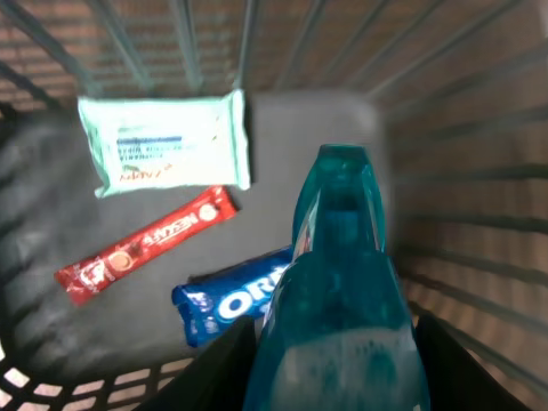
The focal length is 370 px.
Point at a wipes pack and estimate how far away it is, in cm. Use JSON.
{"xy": [167, 143], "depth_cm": 31.2}
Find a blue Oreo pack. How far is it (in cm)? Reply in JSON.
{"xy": [227, 295], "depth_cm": 33.1}
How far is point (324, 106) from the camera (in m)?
0.372
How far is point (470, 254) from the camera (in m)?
0.296
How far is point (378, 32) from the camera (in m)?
0.237
